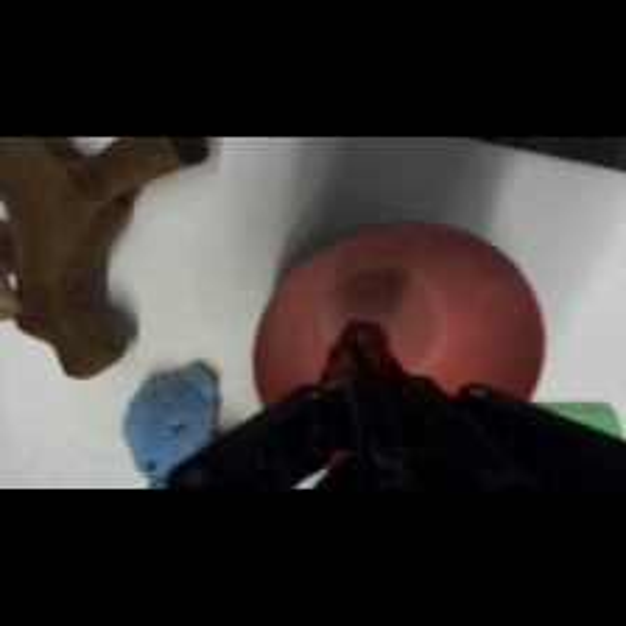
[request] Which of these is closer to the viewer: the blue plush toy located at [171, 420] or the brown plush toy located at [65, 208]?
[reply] brown plush toy
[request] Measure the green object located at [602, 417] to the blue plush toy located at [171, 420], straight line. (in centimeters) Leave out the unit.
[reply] 33.8
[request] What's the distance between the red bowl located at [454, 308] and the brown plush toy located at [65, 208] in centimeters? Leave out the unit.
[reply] 25.3
